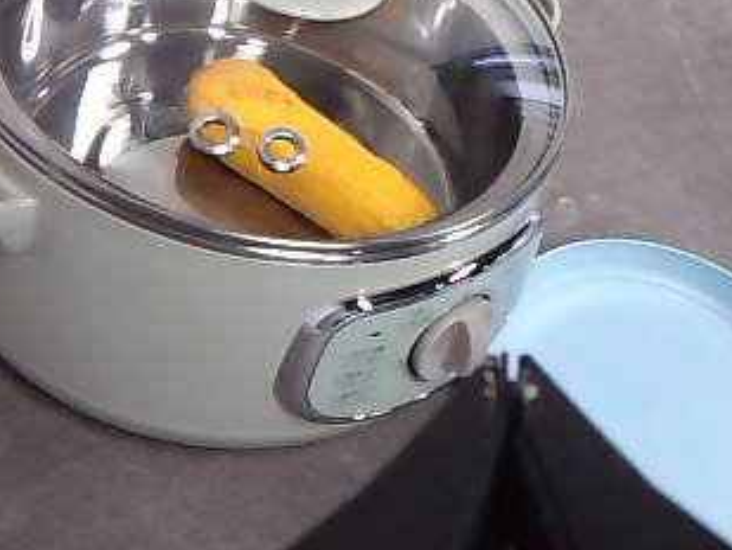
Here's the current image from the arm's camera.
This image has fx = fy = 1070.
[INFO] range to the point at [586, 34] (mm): 711
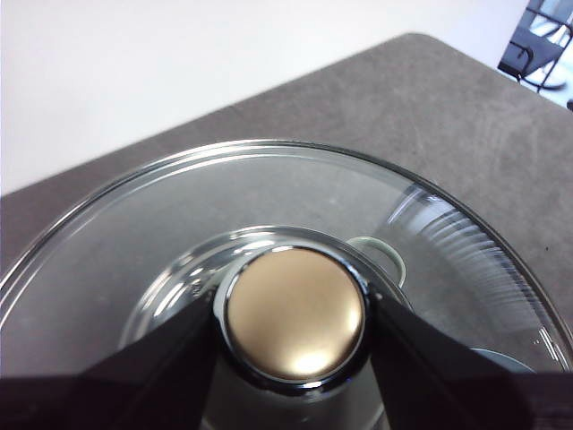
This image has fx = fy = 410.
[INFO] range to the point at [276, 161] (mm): 211
